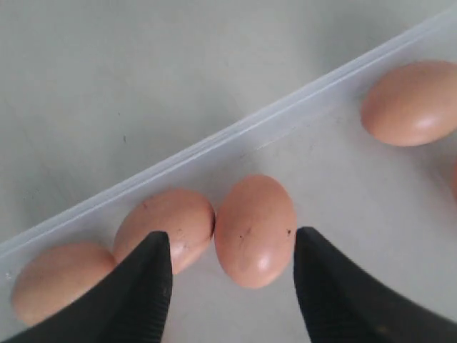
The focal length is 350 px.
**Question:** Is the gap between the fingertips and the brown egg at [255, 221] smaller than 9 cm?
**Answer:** yes

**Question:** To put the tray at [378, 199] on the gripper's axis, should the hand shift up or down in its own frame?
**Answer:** down

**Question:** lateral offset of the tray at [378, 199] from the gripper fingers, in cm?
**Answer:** right 8.9 cm

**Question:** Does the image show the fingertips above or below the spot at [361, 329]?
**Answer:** above

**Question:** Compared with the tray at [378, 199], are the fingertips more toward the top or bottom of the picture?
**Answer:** bottom

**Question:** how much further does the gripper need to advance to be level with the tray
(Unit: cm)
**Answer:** approximately 8.6 cm

